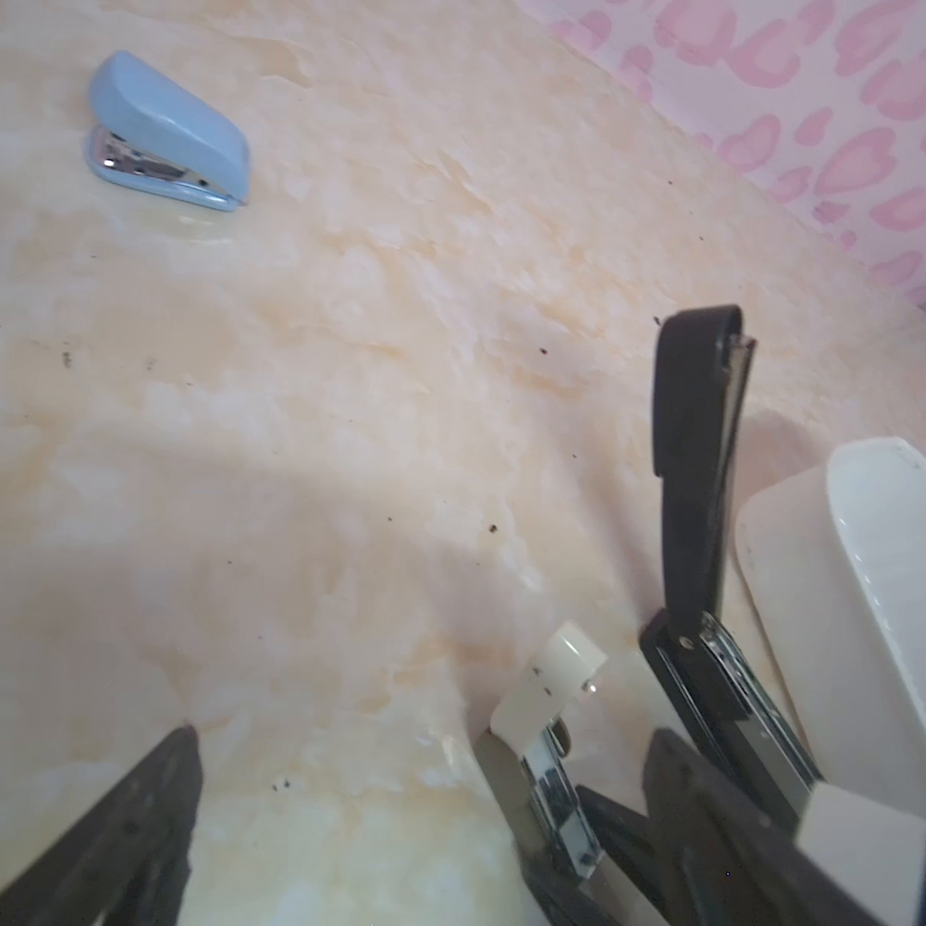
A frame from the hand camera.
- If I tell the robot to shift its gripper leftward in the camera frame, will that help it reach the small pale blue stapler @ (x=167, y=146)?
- Yes
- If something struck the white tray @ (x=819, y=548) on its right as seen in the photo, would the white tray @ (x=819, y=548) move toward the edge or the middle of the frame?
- The middle
